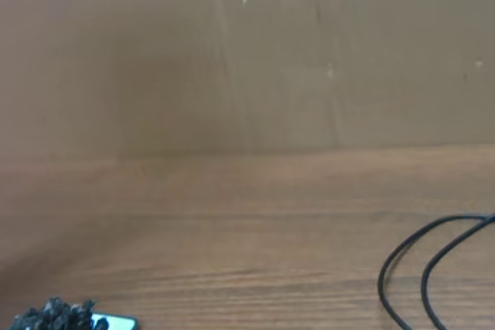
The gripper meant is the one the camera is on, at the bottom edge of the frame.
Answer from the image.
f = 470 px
[request] gripper to the phone: go left or go right?
[reply] Relative to the gripper, the phone is on the left.
[request] From the tips of the fingers, how far forward along the approach axis is the phone? Give it in cm.
[reply] In the gripper's forward direction, the gap from the tips to the phone measures 24.6 centimeters.
